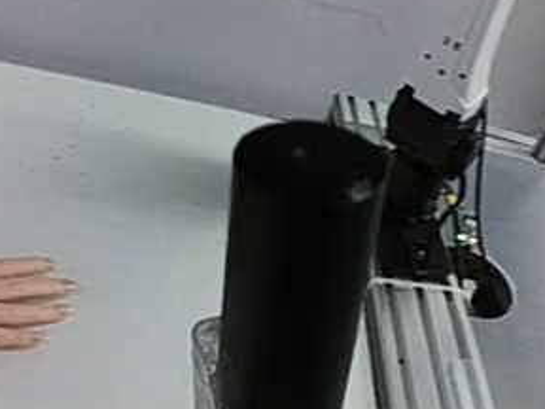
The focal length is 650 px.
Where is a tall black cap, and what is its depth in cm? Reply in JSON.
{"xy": [305, 177], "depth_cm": 5.6}
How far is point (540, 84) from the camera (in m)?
0.798
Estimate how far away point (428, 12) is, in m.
0.740
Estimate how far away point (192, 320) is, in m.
0.490
